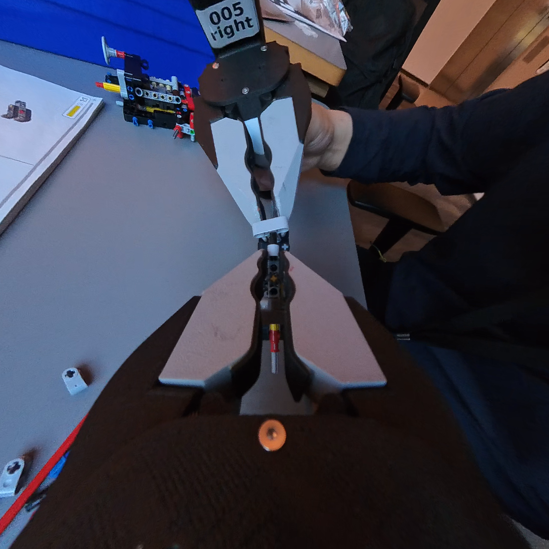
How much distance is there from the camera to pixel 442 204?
215.9cm

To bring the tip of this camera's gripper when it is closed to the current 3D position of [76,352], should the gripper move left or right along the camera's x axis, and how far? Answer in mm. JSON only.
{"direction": "left", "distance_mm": 131}

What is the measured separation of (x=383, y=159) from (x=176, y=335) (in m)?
0.357

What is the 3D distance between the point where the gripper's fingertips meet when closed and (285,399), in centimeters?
12.1

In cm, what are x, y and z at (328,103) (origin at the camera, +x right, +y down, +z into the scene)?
(20.3, -63.9, 86.1)

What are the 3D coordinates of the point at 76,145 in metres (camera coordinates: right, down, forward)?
(-0.201, -0.131, 0.234)

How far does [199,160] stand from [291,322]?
27.9 centimetres

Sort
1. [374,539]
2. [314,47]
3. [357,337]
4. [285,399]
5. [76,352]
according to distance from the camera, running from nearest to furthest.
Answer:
[374,539]
[357,337]
[76,352]
[285,399]
[314,47]

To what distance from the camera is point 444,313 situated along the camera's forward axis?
0.260 meters

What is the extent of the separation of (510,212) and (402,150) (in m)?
0.156

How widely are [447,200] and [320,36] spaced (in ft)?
7.712

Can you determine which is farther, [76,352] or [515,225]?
[515,225]

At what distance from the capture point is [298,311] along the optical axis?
88 millimetres

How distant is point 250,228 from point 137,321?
0.146 meters

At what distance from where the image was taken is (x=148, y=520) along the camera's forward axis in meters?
0.039

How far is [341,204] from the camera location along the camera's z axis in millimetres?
354

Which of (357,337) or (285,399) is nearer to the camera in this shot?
(357,337)

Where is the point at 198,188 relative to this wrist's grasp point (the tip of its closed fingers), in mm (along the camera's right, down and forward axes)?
(-86, -84, 112)

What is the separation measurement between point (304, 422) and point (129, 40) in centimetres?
45.2

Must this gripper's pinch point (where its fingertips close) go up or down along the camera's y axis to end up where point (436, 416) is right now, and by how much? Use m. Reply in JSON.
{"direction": "down", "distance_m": 0.050}

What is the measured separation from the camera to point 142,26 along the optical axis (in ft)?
0.936

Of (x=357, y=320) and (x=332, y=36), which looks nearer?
(x=357, y=320)

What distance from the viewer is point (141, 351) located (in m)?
0.072

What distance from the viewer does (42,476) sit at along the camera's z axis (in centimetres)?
11.9

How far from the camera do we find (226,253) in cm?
23.4

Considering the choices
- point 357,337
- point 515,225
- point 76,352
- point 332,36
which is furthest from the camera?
point 332,36

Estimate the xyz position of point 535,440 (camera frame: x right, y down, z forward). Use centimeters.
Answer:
(21.3, 13.5, 18.7)
